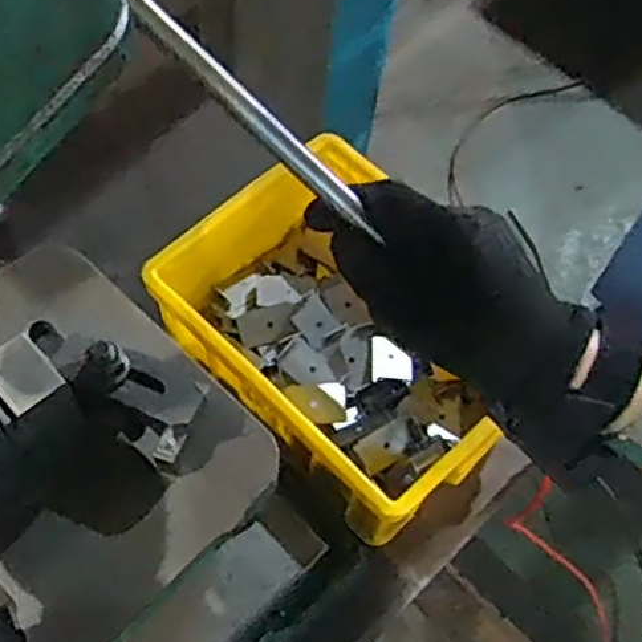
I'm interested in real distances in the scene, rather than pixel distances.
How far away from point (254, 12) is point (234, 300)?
0.678 meters

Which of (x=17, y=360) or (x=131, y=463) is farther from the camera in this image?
(x=131, y=463)

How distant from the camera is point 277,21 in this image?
52.23 inches

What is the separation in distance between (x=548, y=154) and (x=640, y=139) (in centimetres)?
19.7

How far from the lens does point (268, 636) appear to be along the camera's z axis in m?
0.697

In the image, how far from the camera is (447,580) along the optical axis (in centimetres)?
136.2

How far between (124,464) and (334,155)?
452 mm

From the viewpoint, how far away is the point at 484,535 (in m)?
1.500

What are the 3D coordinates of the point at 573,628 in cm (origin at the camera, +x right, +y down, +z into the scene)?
(45.2, 55.0, 147.6)

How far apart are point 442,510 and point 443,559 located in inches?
1.86

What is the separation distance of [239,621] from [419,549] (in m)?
0.197

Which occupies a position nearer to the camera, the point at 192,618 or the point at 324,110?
the point at 192,618

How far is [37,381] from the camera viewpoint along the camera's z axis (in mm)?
436

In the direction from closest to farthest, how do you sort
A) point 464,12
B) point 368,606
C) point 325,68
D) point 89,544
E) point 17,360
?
point 17,360 < point 89,544 < point 368,606 < point 325,68 < point 464,12

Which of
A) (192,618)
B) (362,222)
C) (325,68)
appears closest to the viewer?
(362,222)

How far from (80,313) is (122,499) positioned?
0.462 feet

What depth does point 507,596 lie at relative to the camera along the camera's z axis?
4.914 ft

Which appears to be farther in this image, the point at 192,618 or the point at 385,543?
the point at 385,543

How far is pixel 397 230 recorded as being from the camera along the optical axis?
0.369 metres

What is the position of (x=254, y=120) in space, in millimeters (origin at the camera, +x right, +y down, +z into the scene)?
(-29, -88, 363)

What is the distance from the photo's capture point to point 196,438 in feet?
1.712

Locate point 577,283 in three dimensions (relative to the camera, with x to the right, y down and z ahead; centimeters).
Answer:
(58.8, -8.6, 192.2)

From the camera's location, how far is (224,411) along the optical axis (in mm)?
532
